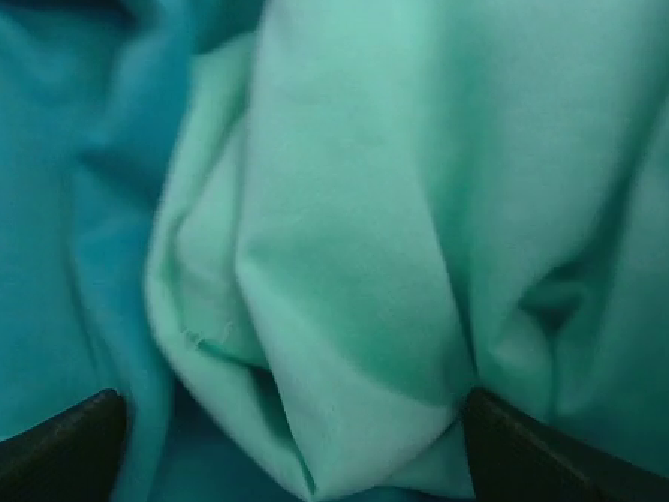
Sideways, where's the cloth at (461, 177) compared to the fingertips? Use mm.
right 34
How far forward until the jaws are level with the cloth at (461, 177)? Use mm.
17
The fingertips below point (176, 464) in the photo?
no
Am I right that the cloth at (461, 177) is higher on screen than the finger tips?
yes
